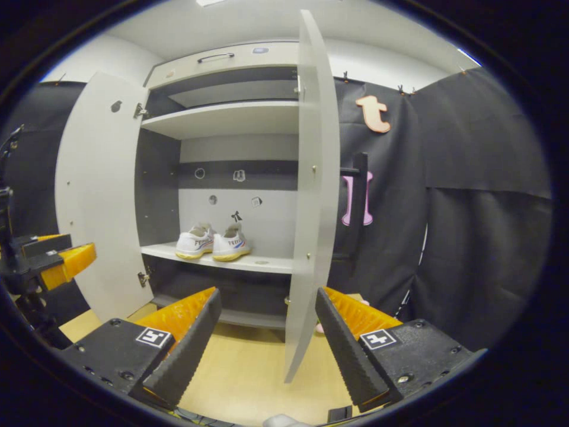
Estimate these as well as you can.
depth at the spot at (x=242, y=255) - 569mm.
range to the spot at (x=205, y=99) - 558mm.
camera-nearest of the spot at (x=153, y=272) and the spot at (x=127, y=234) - The spot at (x=127, y=234).
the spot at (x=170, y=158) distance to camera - 610mm.
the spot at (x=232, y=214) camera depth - 714mm.
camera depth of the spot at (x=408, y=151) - 865mm.
